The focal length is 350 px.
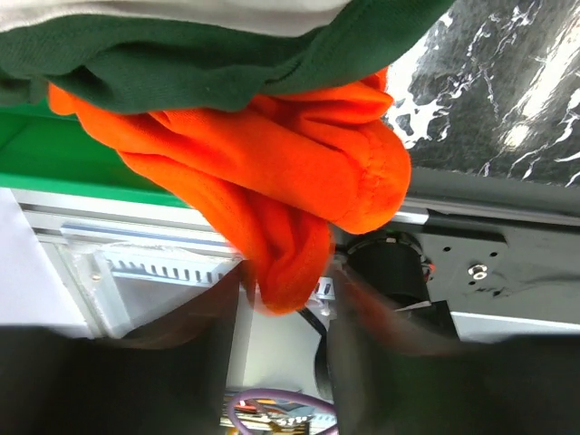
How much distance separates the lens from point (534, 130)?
0.23 m

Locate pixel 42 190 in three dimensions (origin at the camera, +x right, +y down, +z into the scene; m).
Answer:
(-0.144, -0.017, 0.201)

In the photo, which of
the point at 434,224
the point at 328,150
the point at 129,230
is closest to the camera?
the point at 328,150

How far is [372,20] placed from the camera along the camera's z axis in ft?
0.33

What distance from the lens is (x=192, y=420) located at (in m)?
0.08

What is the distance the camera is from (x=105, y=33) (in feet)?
0.30

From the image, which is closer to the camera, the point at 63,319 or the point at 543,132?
the point at 543,132

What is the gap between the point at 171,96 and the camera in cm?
9.9

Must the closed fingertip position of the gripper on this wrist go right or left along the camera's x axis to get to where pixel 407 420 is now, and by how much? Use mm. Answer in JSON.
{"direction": "right", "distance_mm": 21}

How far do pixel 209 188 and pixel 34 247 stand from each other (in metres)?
0.30

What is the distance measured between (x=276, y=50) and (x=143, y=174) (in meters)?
0.09

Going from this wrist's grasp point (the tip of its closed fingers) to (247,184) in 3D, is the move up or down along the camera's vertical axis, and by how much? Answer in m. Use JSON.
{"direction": "up", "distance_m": 0.032}

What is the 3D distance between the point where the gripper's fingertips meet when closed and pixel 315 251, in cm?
2.4

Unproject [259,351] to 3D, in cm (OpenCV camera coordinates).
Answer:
(-4.1, 16.7, 45.2)

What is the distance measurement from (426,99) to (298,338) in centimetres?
31.1

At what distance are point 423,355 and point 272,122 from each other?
3.60 inches

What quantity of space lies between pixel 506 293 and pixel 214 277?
0.937 ft

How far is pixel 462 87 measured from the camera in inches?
8.32

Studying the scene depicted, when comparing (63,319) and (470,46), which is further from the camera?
(63,319)

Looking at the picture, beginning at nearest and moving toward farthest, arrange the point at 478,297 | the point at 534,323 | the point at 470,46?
1. the point at 470,46
2. the point at 478,297
3. the point at 534,323

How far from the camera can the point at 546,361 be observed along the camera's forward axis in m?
0.03

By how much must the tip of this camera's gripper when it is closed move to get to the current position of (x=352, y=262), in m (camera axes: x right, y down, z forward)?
(0.049, 0.013, 0.124)

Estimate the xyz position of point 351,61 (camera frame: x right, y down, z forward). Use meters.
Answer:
(0.018, -0.047, 0.104)

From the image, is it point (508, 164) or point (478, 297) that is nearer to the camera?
point (508, 164)

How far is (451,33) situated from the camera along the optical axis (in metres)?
0.19

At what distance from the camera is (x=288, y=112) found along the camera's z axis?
12.2 cm

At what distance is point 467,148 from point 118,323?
414mm
